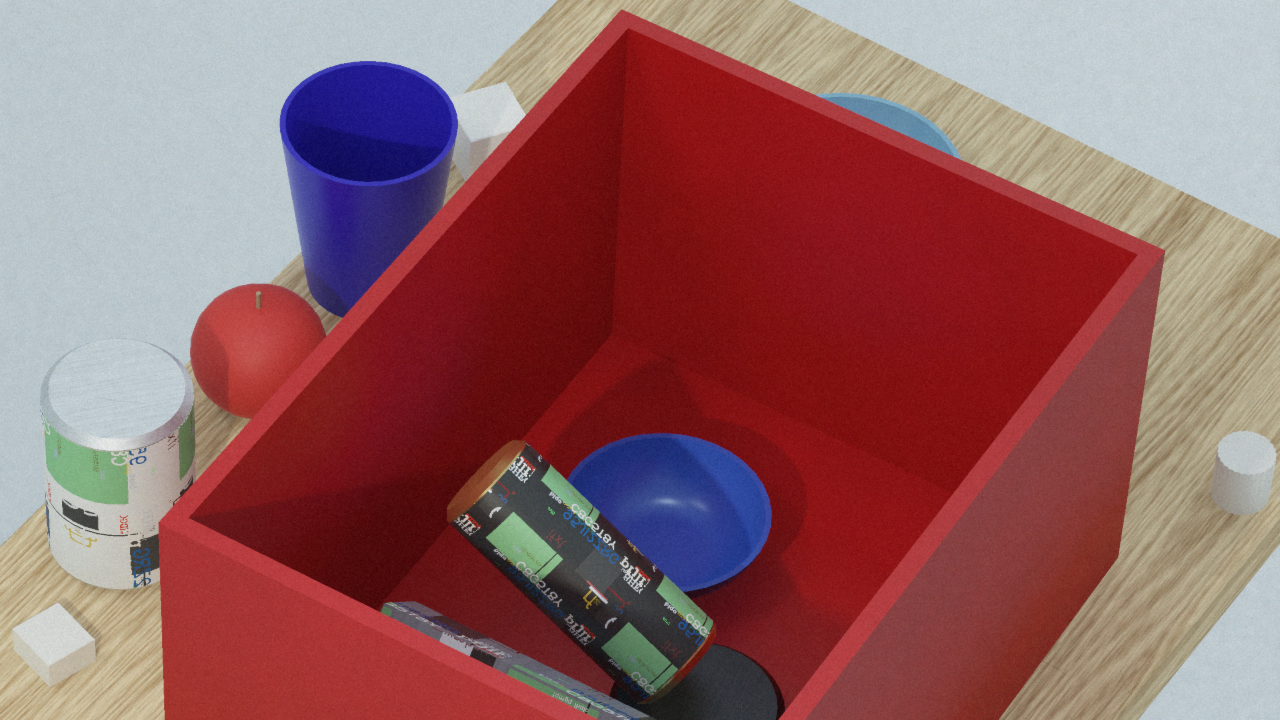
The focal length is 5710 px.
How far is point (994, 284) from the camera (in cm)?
275.7
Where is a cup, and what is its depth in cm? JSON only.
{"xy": [364, 170], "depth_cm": 295.4}
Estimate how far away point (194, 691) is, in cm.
262.1
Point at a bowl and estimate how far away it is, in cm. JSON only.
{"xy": [680, 506], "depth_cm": 285.3}
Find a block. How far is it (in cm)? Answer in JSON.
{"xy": [54, 644], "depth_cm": 276.4}
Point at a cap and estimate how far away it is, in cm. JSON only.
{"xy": [1243, 473], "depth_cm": 285.3}
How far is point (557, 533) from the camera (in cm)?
267.9
